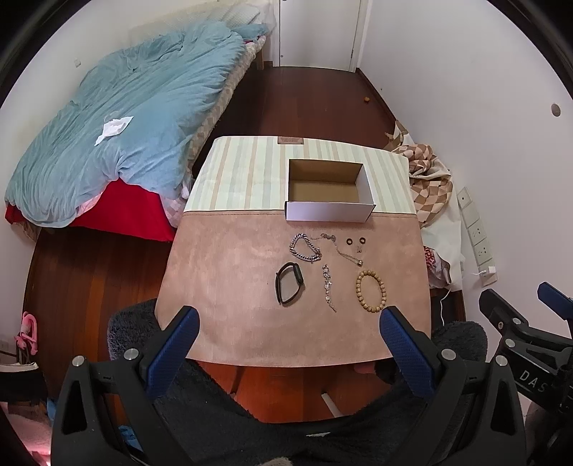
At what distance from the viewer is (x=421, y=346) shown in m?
0.072

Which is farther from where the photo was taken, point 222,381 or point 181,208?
point 222,381

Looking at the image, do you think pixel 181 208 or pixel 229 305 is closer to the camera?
pixel 229 305

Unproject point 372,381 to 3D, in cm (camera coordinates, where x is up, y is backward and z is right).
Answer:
(-53.5, -67.9, 32.9)

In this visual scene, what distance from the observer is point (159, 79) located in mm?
616

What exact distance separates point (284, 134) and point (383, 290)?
1.189 metres

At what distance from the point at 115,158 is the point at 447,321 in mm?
1314

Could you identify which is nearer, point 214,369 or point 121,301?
point 214,369

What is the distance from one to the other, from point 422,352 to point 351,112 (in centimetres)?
178.2

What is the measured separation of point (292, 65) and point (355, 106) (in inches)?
42.66

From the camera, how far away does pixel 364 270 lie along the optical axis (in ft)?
1.394

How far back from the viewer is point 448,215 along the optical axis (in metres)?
0.795

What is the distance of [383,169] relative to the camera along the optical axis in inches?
21.78

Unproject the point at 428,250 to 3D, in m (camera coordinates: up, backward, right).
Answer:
(-0.029, -0.738, 0.553)

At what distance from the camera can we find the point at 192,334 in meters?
0.099

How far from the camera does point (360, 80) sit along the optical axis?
178.8 centimetres

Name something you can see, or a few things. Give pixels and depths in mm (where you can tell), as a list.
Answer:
- table [229, 286]: 405 mm
- chain [304, 247]
- band [288, 288]
- box [330, 212]: 436 mm

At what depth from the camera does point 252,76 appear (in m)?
1.739
